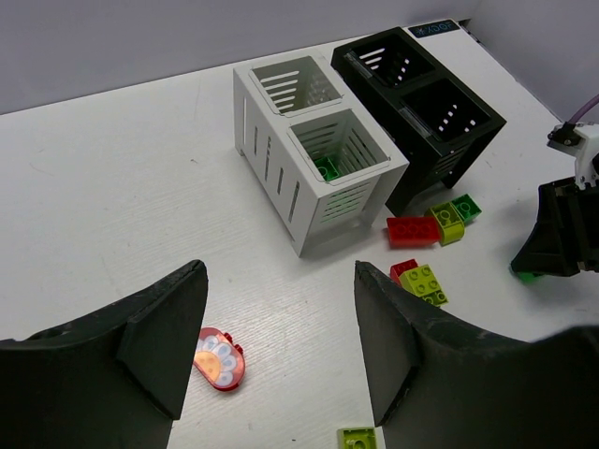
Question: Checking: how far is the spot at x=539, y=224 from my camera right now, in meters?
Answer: I'd estimate 0.404 m.

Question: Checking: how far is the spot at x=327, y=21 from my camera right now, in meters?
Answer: I'd estimate 0.608 m.

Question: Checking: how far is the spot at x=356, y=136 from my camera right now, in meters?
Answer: I'd estimate 0.399 m.

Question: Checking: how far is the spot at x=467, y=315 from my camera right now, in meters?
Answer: I'd estimate 0.430 m.

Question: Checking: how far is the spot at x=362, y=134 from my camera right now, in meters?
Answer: I'd estimate 0.386 m.

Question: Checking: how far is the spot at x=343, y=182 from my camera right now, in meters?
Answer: I'd estimate 0.342 m.

